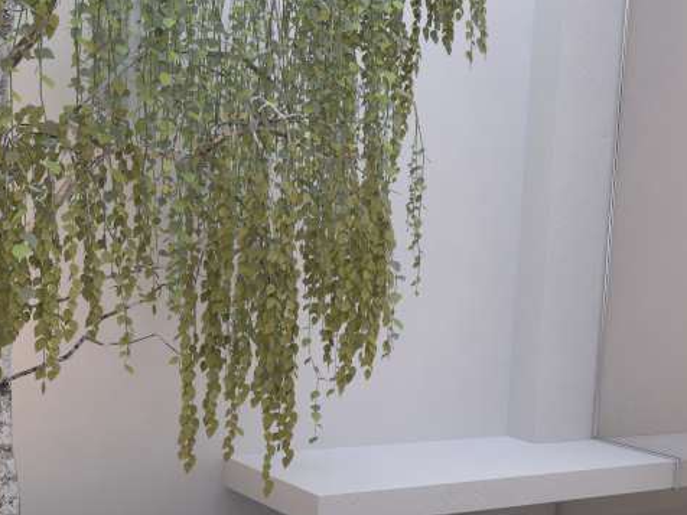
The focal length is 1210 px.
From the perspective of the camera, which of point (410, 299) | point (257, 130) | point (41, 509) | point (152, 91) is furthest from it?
point (410, 299)

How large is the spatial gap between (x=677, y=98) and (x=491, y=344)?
3.77 ft

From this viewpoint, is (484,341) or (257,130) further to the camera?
(484,341)

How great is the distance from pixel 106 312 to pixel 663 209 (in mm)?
1967

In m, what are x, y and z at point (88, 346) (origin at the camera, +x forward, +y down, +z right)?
(3.99, 0.29, -0.77)

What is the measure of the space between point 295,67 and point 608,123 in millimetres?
1357

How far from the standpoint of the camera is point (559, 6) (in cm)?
457

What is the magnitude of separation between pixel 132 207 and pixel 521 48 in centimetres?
160

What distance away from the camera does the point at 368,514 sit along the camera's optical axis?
3684 millimetres

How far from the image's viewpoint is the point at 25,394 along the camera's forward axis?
12.8ft

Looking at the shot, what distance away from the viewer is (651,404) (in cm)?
442

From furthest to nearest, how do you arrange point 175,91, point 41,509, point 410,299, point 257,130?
point 410,299
point 41,509
point 175,91
point 257,130

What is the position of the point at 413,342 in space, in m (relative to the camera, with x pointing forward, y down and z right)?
(4.53, 0.31, 0.25)

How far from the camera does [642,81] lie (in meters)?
4.57

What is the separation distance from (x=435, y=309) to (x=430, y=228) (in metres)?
0.30

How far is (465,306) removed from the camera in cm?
463

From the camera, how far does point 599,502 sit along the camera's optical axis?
466cm

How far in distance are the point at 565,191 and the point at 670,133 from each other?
0.45 metres

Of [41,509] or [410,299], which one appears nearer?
[41,509]

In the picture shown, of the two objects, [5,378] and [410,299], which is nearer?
[5,378]

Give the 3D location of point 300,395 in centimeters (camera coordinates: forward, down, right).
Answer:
(433, 48, -15)

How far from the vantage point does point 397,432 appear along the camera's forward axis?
4512 mm

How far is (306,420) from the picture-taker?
434 centimetres
